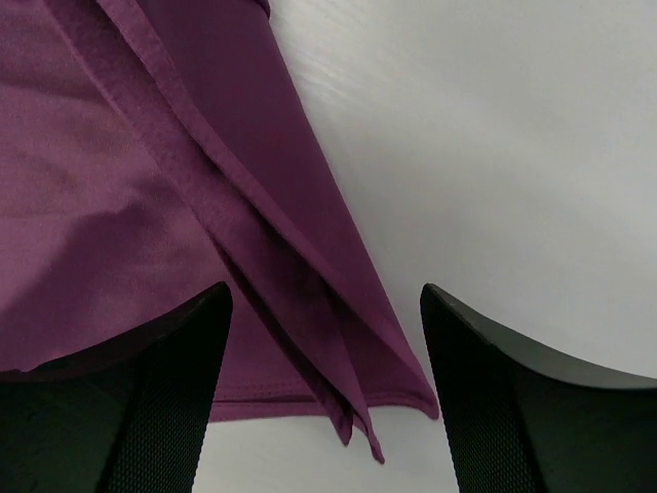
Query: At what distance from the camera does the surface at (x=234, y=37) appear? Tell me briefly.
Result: 14.6 cm or so.
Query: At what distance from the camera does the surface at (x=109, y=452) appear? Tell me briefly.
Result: 7.0 cm or so.
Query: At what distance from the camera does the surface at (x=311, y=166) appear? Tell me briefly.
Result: 16.2 cm or so.
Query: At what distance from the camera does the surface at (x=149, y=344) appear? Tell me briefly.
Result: 8.8 cm or so.
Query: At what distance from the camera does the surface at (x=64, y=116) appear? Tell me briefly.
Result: 16.6 cm or so.
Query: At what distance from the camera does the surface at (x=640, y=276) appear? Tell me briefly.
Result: 18.7 cm or so.
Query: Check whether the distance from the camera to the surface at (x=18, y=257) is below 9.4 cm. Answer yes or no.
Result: No.
